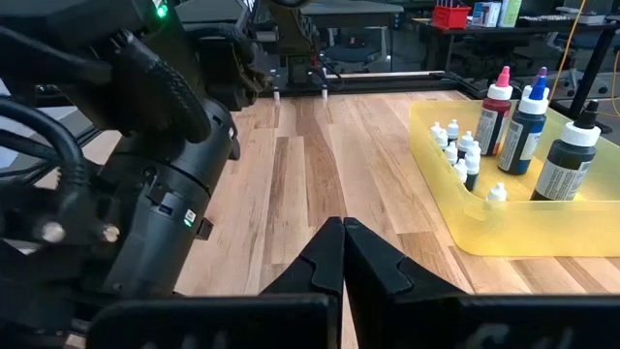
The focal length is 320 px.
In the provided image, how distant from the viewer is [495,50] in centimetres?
290.2

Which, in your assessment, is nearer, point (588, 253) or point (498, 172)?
point (588, 253)

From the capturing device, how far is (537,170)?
0.42 meters

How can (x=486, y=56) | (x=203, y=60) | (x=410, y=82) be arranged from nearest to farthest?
1. (x=203, y=60)
2. (x=410, y=82)
3. (x=486, y=56)

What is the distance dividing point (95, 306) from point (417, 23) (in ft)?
9.86

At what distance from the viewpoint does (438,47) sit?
250.5 centimetres

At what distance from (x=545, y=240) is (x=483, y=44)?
317.3 centimetres

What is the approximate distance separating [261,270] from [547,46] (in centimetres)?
367.5

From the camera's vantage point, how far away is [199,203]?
172mm

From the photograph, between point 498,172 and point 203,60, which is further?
point 498,172

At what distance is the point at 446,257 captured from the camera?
0.957 feet

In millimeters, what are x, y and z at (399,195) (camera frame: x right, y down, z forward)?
(102, 23, 379)

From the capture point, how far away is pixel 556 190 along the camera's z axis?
323mm

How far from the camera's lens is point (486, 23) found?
216.4cm

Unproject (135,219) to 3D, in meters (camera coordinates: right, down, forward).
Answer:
(-0.080, 0.020, 0.141)

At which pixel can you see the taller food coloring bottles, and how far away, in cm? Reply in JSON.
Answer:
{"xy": [524, 122], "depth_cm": 37.5}

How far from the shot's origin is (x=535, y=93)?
0.36 metres

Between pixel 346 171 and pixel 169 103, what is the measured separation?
313mm
